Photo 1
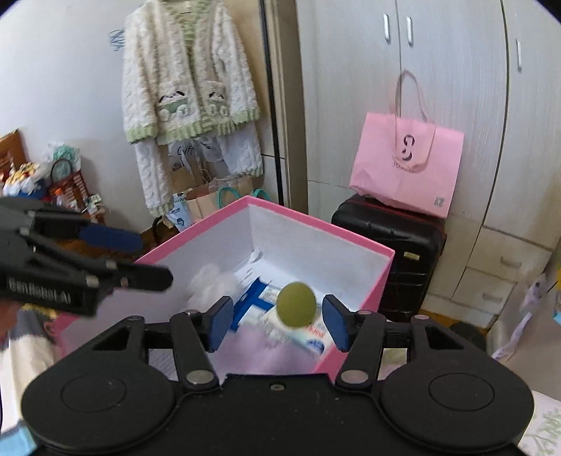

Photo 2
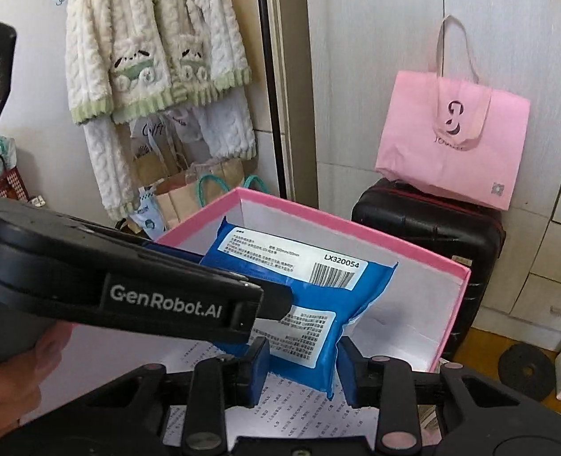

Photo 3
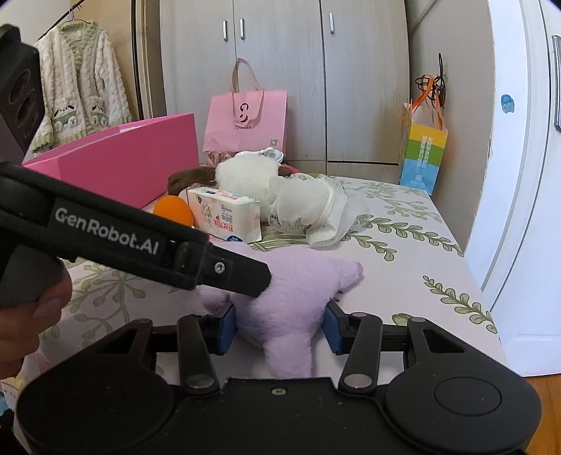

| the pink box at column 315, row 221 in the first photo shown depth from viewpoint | 0.283 m |
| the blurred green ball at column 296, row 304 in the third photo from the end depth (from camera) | 0.239 m |
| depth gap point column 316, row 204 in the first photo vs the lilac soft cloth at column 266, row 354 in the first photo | 0.838 m |
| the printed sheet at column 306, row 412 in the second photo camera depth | 0.190 m |
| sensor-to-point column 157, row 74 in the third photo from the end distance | 0.718 m |
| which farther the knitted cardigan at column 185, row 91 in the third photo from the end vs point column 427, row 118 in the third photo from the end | the knitted cardigan at column 185, row 91 in the third photo from the end |
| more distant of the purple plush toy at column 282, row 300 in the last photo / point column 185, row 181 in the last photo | point column 185, row 181 in the last photo |
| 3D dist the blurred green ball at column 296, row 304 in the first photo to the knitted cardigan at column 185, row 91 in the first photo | 0.901 m |
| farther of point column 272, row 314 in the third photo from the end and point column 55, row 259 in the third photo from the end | point column 272, row 314 in the third photo from the end |
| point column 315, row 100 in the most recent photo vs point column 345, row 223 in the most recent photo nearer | point column 345, row 223 in the most recent photo |
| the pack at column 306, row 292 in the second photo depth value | 0.163 m |
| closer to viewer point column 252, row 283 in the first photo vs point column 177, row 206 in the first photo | point column 252, row 283 in the first photo |
